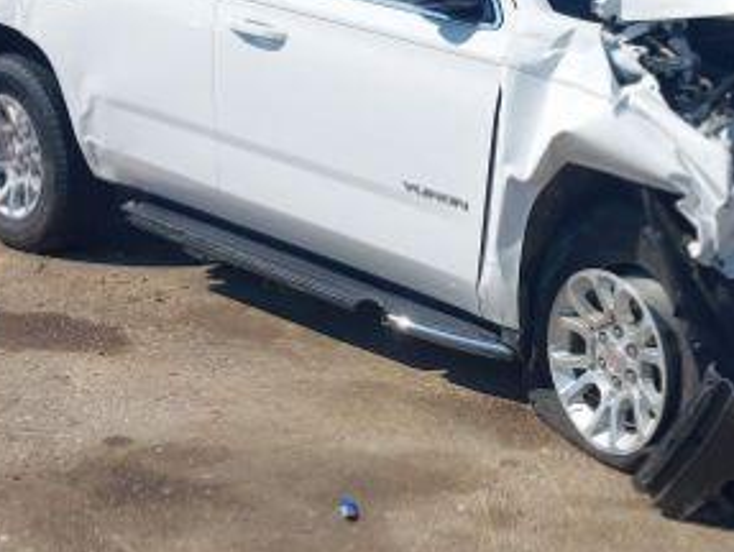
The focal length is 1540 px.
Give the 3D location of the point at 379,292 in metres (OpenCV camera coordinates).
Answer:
(0.05, 0.06, 5.40)

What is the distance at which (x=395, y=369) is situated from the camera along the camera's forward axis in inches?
230

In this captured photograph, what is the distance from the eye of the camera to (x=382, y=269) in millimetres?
5354

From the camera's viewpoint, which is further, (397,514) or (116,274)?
(116,274)

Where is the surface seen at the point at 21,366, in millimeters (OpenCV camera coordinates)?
(-1265, 328, 5843)

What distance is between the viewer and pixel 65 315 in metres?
6.39

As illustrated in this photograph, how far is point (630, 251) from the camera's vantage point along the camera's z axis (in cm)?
455

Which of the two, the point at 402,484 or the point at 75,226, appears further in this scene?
the point at 75,226

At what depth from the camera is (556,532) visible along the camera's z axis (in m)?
4.54

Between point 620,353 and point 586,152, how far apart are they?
2.15 feet

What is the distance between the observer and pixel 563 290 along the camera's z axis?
478 cm

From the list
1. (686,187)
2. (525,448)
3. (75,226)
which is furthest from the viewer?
(75,226)

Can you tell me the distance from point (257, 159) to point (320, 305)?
1.08 meters

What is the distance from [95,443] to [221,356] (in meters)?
0.87

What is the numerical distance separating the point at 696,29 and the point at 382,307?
144cm

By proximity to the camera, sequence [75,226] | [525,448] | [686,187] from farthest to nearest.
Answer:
[75,226] > [525,448] > [686,187]

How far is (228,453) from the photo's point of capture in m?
5.10

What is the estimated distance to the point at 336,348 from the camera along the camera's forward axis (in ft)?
19.8

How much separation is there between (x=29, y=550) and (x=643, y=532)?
175 centimetres

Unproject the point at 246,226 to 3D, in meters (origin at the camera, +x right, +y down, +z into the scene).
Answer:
(-0.46, -0.19, 5.93)

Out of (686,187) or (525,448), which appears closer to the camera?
(686,187)

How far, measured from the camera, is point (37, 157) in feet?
22.3

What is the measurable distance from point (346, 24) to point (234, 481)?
5.14 feet
